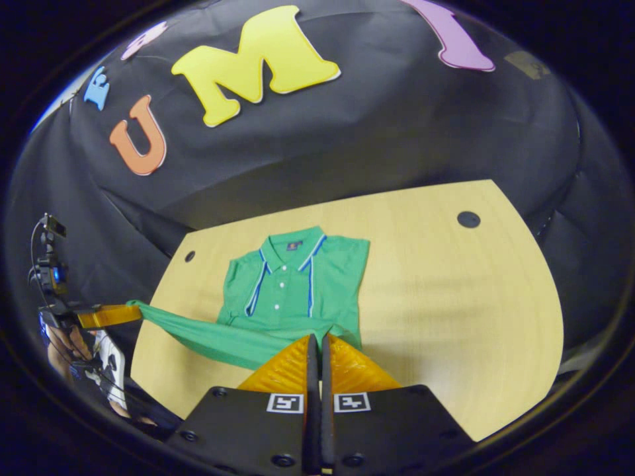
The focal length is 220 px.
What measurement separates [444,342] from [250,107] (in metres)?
0.620

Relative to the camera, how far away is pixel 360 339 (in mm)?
291

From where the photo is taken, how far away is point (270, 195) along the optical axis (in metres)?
0.576

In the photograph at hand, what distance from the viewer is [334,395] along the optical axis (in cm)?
6.2

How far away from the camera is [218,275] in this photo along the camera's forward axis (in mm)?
521

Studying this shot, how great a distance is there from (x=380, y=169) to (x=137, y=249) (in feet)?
3.482

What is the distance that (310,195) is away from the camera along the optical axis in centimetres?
56.5

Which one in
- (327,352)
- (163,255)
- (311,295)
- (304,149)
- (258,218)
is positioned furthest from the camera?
(163,255)

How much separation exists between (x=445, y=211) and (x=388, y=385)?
45.4cm

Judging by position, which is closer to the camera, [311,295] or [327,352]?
[327,352]

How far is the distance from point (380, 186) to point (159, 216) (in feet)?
2.747

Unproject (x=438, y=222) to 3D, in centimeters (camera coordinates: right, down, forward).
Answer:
(26.2, -4.0, 40.2)

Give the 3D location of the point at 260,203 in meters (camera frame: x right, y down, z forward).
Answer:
(-0.170, -0.118, 0.607)

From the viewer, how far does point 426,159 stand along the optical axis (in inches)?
16.62

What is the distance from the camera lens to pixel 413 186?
0.500 meters

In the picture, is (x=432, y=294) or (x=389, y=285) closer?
(x=432, y=294)

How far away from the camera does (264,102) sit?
1.165ft

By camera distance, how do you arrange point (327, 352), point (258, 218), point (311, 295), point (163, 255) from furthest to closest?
point (163, 255) > point (258, 218) > point (311, 295) > point (327, 352)

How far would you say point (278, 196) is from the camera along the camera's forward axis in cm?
57.8

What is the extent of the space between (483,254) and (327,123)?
431 mm

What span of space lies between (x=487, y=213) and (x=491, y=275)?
0.181 meters

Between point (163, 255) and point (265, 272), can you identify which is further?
point (163, 255)

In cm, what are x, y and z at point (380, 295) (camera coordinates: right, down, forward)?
(10.8, 11.0, 33.8)
